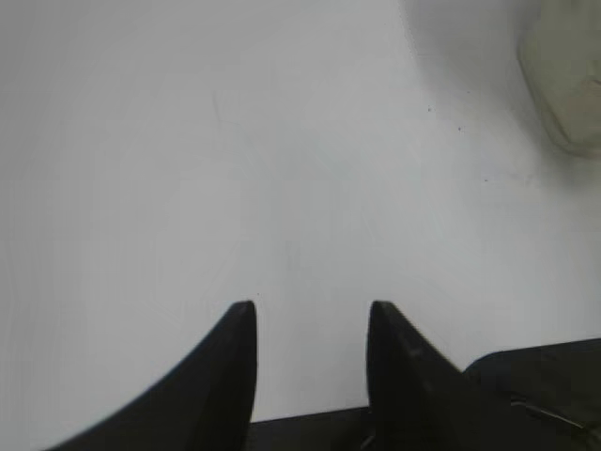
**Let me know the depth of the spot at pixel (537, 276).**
approximately 0.360 meters

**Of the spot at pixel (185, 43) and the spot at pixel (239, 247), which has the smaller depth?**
the spot at pixel (239, 247)

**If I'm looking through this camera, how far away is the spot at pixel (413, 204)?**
approximately 0.380 meters

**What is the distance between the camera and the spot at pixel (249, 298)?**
approximately 0.356 meters

